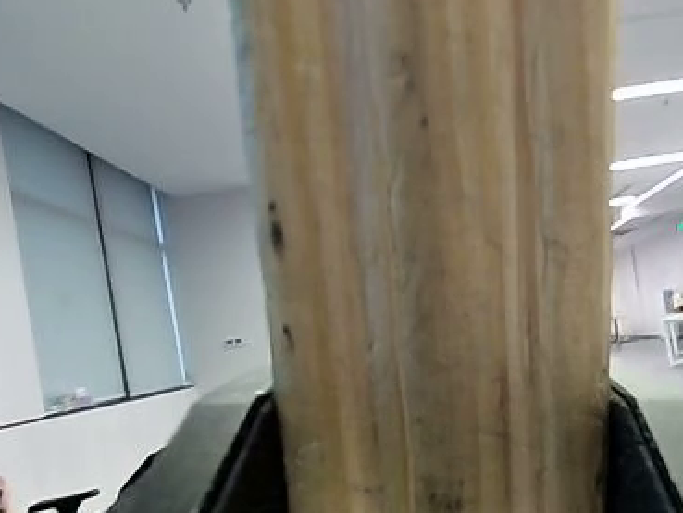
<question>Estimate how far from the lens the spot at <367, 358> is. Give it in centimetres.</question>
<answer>around 7.0 centimetres</answer>
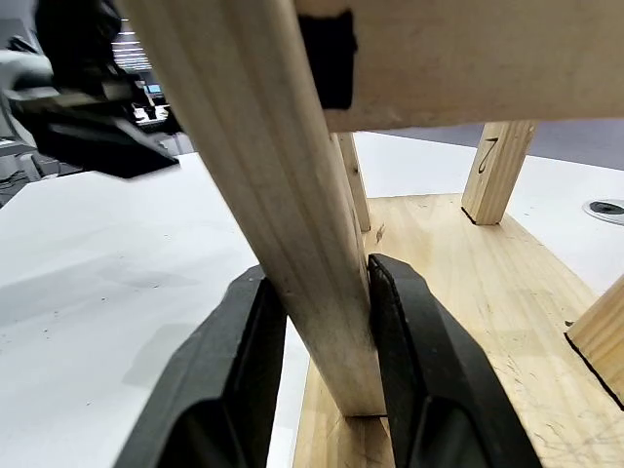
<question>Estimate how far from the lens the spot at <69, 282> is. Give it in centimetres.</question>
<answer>around 26.5 centimetres</answer>
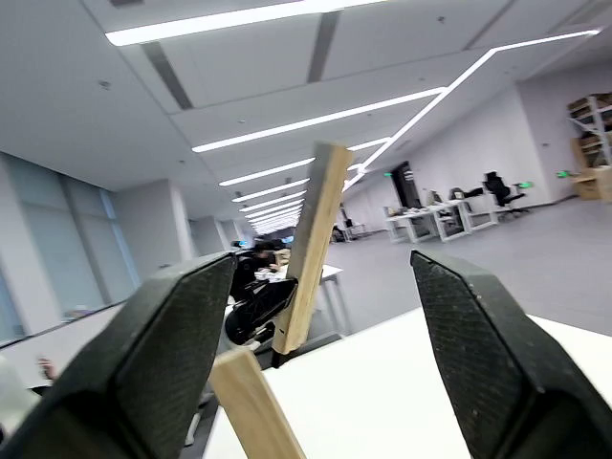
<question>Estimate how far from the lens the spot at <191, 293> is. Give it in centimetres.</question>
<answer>around 7.3 centimetres</answer>
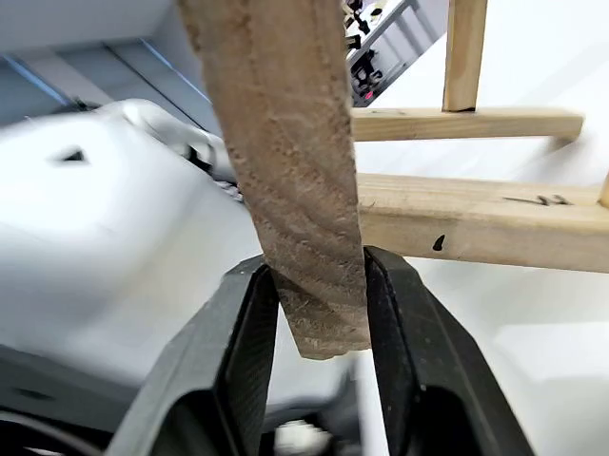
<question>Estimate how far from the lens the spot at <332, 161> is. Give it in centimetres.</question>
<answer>around 6.8 centimetres</answer>
